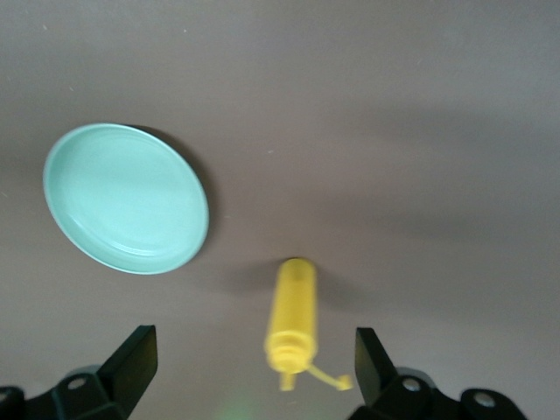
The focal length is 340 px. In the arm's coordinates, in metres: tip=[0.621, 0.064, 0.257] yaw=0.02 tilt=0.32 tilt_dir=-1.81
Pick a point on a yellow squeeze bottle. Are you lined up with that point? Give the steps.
Yellow squeeze bottle: pixel (290, 343)
Spot straight below the gripper: (288, 171)
Error right in the picture ≈ 0.009 m
Error up in the picture ≈ -0.127 m
Picture right, in the arm's axes = (cos(yaw), sin(yaw)) = (cos(0.02), sin(0.02)) = (1.000, 0.020)
Picture up, in the arm's axes = (-sin(yaw), cos(yaw)) = (-0.020, 1.000)
Move = error right × picture right + error up × picture up = 0.009 × (1.000, 0.020) + (-0.127) × (-0.020, 1.000) = (0.012, -0.127) m
New position = tip + move = (0.621, 0.064) + (0.012, -0.127) = (0.633, -0.063) m
Distance to move = √(0.012² + (-0.127)²) = 0.128 m
Lined up (within 0.02 m)? 0.128 ≥ 0.02, so no
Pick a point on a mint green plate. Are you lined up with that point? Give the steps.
Mint green plate: pixel (127, 200)
Spot straight below the gripper: (288, 171)
Error right in the picture ≈ -0.204 m
Error up in the picture ≈ -0.039 m
Picture right, in the arm's axes = (cos(yaw), sin(yaw)) = (cos(0.02), sin(0.02)) = (1.000, 0.020)
Picture up, in the arm's axes = (-sin(yaw), cos(yaw)) = (-0.020, 1.000)
Move = error right × picture right + error up × picture up = -0.204 × (1.000, 0.020) + (-0.039) × (-0.020, 1.000) = (-0.203, -0.043) m
New position = tip + move = (0.621, 0.064) + (-0.203, -0.043) = (0.418, 0.021) m
Distance to move = √((-0.203)² + (-0.043)²) = 0.208 m
Lined up (within 0.02 m)? 0.208 ≥ 0.02, so no
